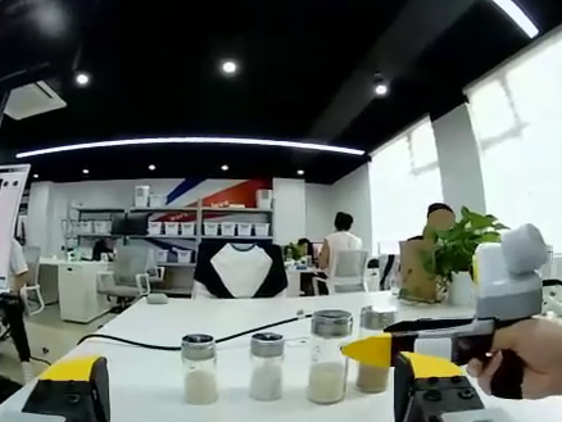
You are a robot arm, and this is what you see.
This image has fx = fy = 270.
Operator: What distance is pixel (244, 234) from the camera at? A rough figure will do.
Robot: Roughly 508 centimeters from the viewpoint.
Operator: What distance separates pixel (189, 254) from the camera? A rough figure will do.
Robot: I'd say 479 centimeters.
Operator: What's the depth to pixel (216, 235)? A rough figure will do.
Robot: It's 499 centimeters away.
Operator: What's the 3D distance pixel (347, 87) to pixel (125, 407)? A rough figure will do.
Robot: Just about 322 centimeters.
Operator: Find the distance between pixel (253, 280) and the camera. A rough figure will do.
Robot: Around 131 centimeters.
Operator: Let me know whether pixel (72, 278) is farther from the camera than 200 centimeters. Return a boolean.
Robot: true
